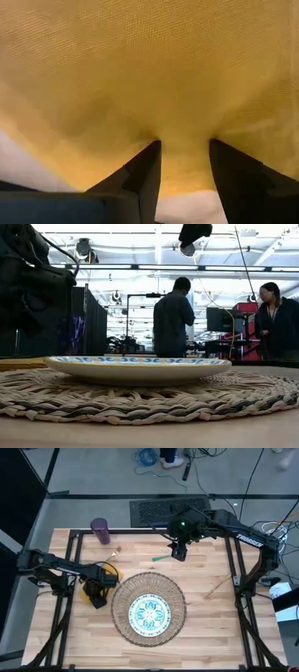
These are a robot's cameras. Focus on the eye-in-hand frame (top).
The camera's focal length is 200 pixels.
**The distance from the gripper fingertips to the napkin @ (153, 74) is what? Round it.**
It's 5 cm.

